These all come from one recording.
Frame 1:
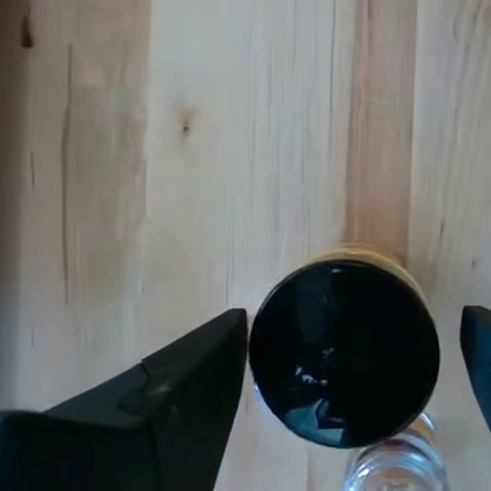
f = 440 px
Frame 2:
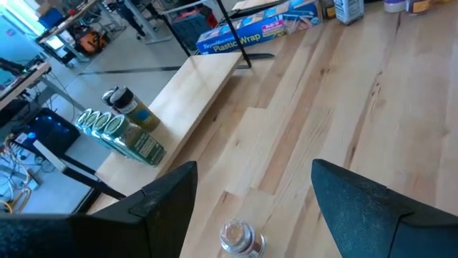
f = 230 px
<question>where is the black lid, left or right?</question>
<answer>left</answer>
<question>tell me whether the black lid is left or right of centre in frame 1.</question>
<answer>right</answer>
